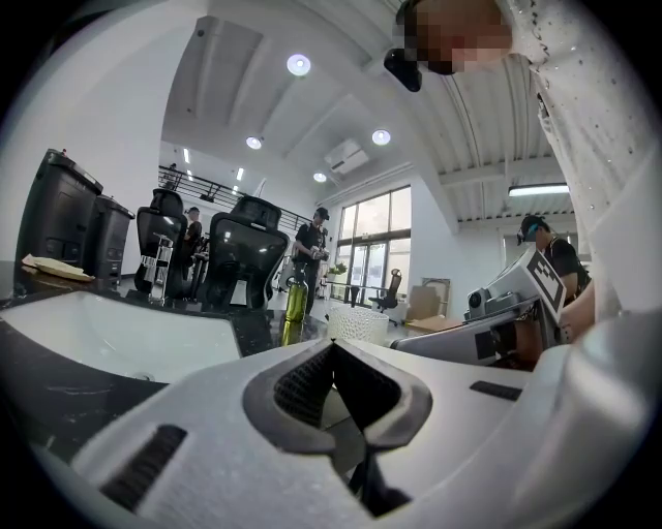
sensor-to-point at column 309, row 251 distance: 6.3 ft
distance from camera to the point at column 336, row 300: 17.0 ft
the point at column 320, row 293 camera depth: 16.0 ft
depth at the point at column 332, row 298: 17.4 ft
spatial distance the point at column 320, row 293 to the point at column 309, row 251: 10.4 ft
